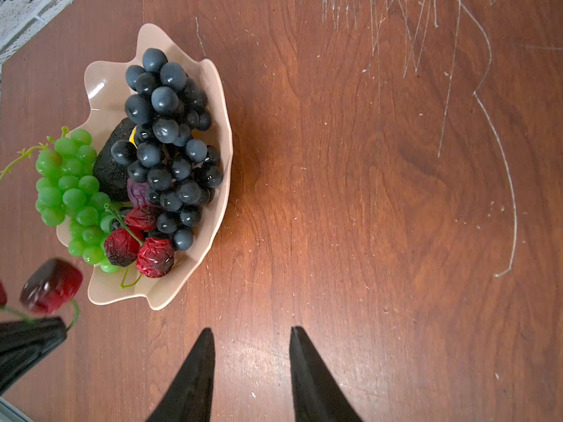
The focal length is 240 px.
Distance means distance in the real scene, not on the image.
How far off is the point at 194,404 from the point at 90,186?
0.241 meters

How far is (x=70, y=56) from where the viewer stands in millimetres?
373

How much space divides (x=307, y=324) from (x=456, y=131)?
0.178 metres

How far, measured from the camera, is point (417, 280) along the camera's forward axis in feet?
0.610

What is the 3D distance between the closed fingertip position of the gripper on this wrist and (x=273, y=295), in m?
0.132

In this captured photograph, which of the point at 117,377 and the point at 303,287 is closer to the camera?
the point at 303,287

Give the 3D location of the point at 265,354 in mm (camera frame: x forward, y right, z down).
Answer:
(225, -16, 126)

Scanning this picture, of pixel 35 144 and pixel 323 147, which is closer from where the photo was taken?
pixel 323 147

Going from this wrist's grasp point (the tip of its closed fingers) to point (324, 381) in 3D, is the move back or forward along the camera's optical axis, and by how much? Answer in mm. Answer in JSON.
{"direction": "back", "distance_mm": 26}

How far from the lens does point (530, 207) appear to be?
0.167m

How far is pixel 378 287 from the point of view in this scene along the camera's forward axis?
0.637 feet

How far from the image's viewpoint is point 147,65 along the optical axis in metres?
0.161

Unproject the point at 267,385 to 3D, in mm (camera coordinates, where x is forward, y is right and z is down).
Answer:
(223, -15, 152)

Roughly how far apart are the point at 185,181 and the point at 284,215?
0.303 feet

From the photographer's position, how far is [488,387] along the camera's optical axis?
172 millimetres

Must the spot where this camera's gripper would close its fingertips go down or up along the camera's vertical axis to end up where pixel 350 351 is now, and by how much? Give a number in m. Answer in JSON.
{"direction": "down", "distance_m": 0.056}

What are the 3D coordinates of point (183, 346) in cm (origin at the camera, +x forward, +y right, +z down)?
(26.1, -11.3, 14.4)

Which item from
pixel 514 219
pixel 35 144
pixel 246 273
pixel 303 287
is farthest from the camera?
pixel 35 144

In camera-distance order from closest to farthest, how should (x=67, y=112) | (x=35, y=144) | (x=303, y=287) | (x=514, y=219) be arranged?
(x=514, y=219) < (x=303, y=287) < (x=67, y=112) < (x=35, y=144)

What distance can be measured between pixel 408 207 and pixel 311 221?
7.3 centimetres

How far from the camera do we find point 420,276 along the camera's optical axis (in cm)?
18.5

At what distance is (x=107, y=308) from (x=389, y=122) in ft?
1.322

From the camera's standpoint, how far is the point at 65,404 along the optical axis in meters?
0.343

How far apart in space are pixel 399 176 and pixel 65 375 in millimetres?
539

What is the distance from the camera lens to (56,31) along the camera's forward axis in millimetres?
395

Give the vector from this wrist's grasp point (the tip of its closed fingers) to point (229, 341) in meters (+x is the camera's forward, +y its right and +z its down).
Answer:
(0.145, -0.040, 0.076)
